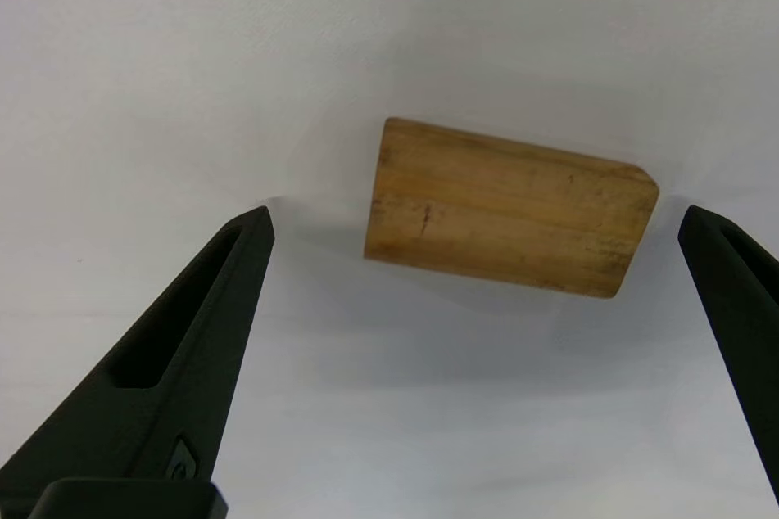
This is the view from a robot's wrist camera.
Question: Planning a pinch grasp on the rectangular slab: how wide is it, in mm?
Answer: About 34mm

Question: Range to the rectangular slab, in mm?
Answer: About 124mm

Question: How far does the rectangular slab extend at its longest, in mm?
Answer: About 65mm

